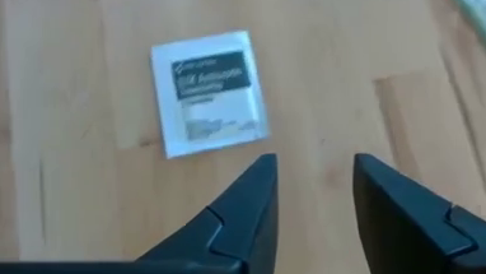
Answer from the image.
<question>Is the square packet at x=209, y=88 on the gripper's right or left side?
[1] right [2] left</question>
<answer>2</answer>
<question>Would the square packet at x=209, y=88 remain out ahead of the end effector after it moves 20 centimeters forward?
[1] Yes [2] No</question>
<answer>2</answer>
